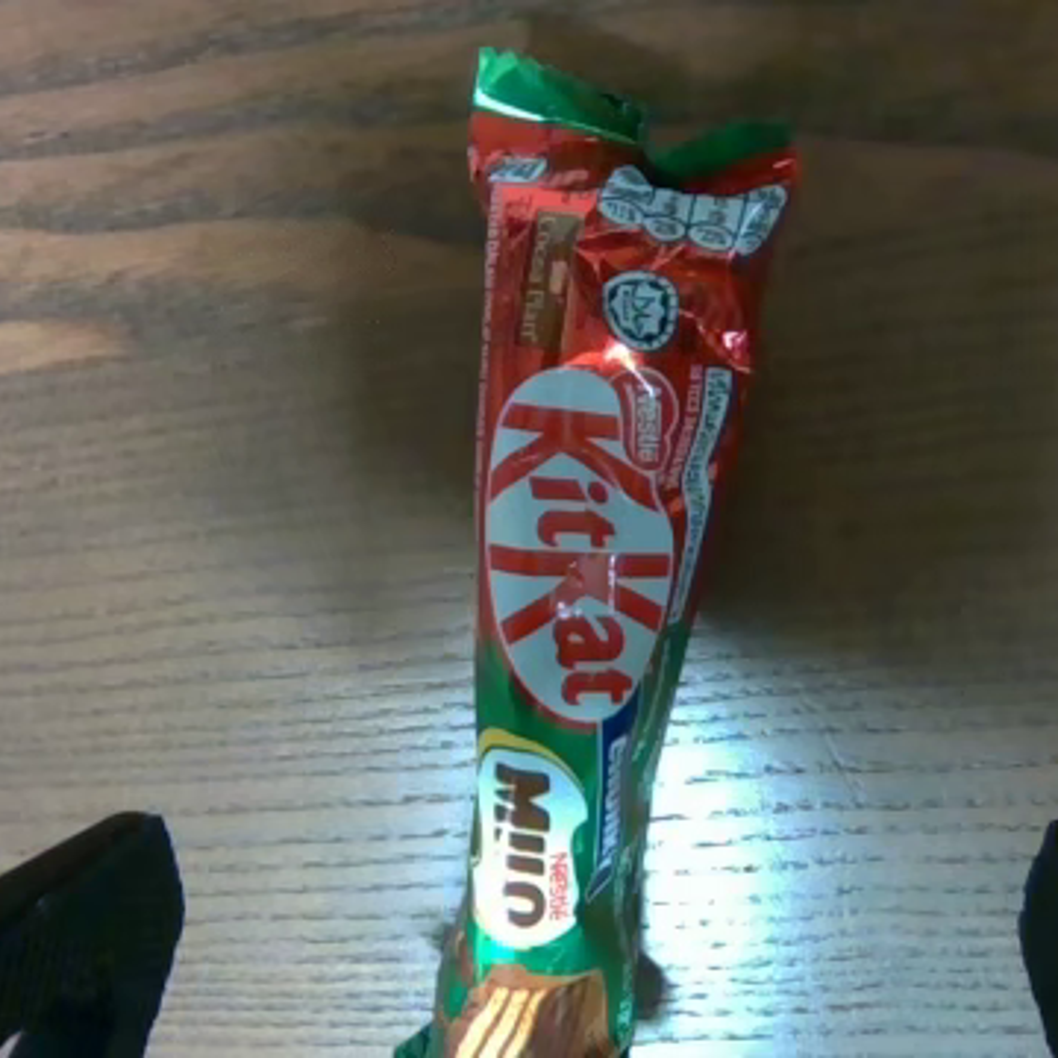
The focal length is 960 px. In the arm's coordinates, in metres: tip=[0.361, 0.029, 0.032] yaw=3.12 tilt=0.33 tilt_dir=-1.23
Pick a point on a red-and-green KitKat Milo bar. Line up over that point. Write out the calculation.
Red-and-green KitKat Milo bar: at (601, 559)
Where the gripper would land: (601, 798)
Gap right in the picture ≈ -0.001 m
Gap up in the picture ≈ 0.028 m
Picture right, in the arm's axes = (cos(yaw), sin(yaw)) = (cos(3.12), sin(3.12)) = (-1.000, 0.022)
Picture up, in the arm's axes = (-sin(yaw), cos(yaw)) = (-0.022, -1.000)
Move = gap right × picture right + gap up × picture up = -0.001 × (-1.000, 0.022) + 0.028 × (-0.022, -1.000) = (0.000, -0.028) m
Goal = tip + move = (0.361, 0.029) + (0.000, -0.028) = (0.361, 0.001) m
Length of the move = √(0.000² + (-0.028)²) = 0.028 m
Already lined up (within 0.02 m)? 0.028 ≥ 0.02, so no
